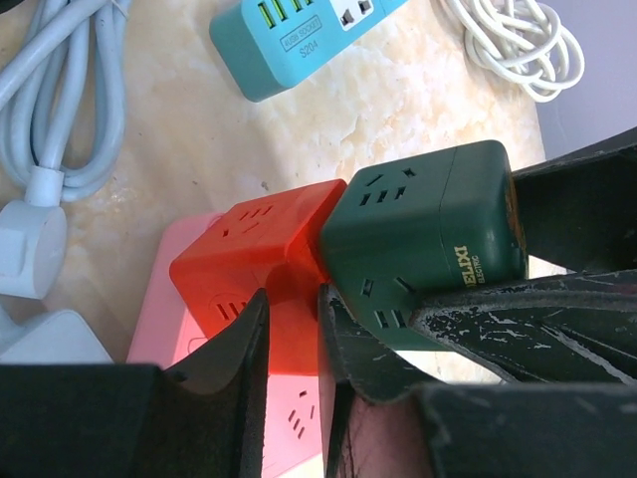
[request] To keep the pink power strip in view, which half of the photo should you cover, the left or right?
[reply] Right
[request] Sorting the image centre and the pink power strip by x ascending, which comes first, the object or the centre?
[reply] The object
